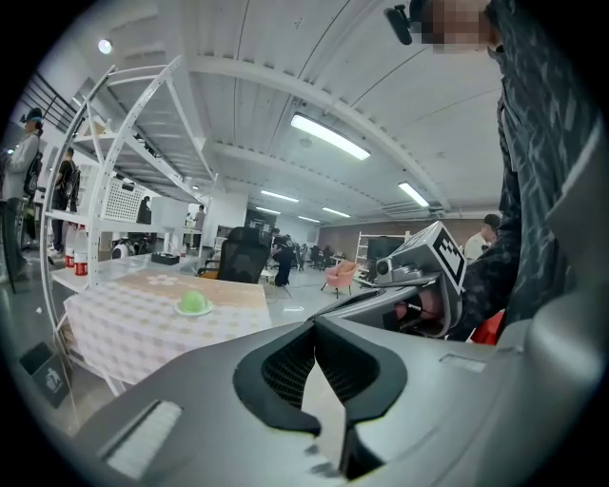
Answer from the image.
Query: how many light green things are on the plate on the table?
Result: there's one light green thing on the plate.
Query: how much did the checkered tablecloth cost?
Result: i can't tell its price from the photo.
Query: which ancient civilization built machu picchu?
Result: the inca
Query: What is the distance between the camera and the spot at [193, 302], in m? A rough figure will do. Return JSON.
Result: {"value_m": 0.4}
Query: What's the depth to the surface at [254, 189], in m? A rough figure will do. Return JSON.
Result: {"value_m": 4.9}
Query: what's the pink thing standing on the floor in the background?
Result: a pink chair
